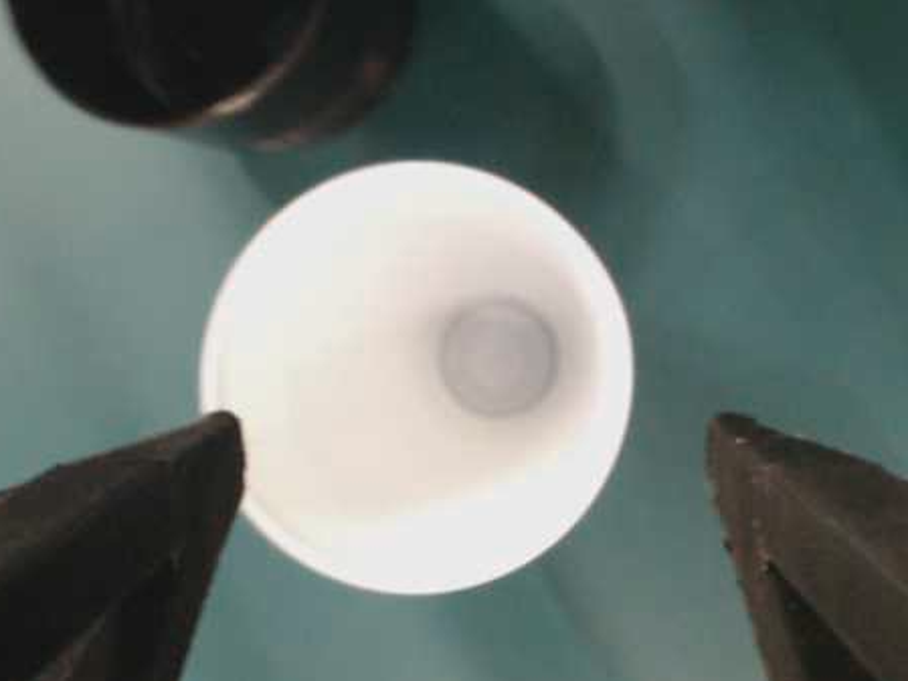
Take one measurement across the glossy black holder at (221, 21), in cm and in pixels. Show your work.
Actual size ≈ 8.7 cm
Edge pixels: (15, 24), (411, 24)
Size in the image = 411 − 15 = 396 px
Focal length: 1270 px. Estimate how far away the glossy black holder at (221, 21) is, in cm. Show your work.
Distance from the camera = focal length × actual size ÷ size in the image = 1270 × 8.7 ÷ 396 = 27.9 cm
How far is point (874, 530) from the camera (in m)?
0.083
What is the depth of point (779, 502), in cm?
9.8
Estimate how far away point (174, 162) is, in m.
0.311
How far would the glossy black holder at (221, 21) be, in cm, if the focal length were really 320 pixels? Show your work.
Distance from the camera = focal length × actual size ÷ size in the image = 320 × 8.7 ÷ 396 = 7.0 cm
